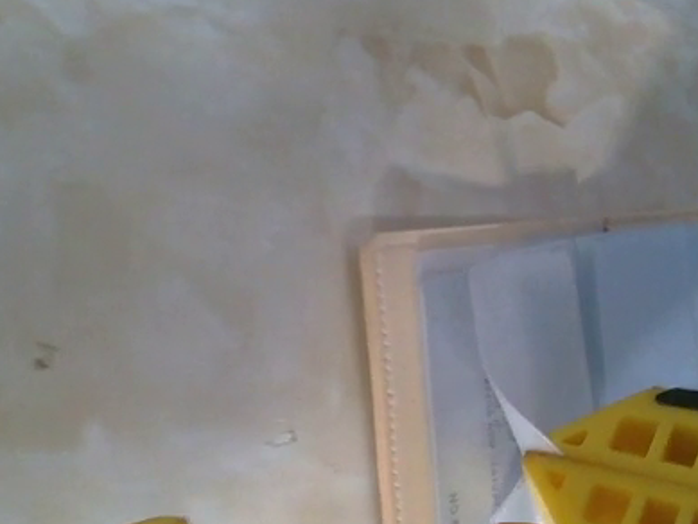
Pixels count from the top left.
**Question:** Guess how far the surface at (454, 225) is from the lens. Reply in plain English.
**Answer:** From the lens, the surface at (454, 225) is about 19.9 cm away.

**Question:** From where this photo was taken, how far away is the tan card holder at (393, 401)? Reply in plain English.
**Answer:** Relative to the camera, the tan card holder at (393, 401) sits at a depth of 18.3 cm.

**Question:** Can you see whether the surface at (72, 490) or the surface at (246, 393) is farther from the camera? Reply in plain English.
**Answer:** Of the surface at (72, 490) and the surface at (246, 393), the one sitting further away is the surface at (246, 393).

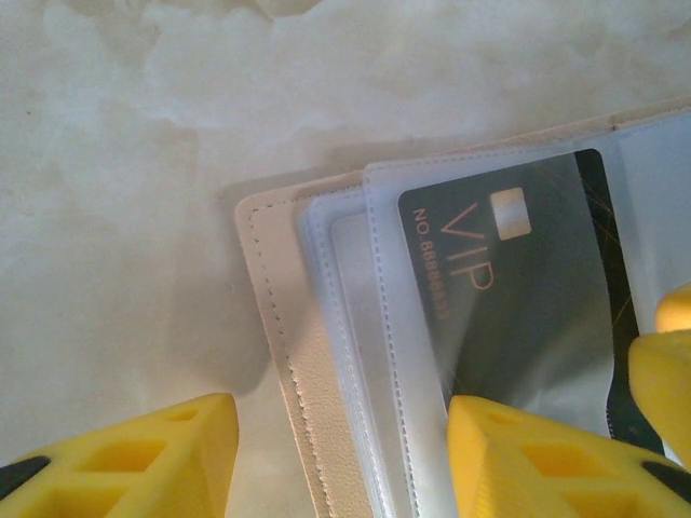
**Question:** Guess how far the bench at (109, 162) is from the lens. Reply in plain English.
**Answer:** From the lens, the bench at (109, 162) is about 9.7 cm away.

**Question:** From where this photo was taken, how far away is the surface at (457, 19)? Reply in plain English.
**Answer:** Relative to the camera, the surface at (457, 19) sits at a depth of 11.1 cm.

